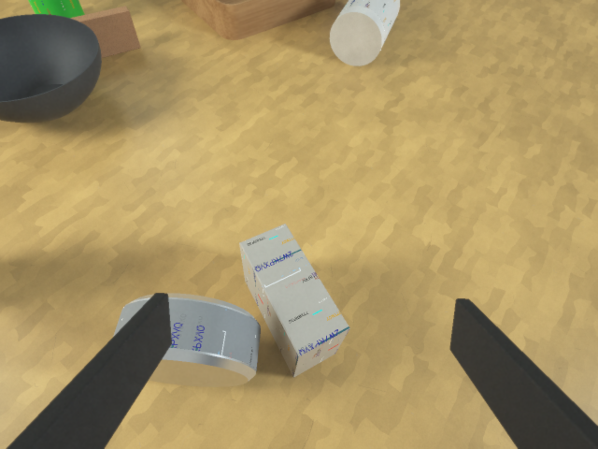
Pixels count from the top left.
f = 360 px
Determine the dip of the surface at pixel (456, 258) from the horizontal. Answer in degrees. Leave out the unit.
0
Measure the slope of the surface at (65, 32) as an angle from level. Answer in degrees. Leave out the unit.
70
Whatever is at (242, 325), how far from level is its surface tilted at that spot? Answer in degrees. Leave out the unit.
53
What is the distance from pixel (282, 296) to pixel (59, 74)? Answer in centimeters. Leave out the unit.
37.7
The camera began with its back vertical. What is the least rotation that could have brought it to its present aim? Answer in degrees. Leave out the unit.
57
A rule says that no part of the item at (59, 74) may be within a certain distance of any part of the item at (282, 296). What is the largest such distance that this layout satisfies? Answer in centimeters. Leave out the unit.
23.0
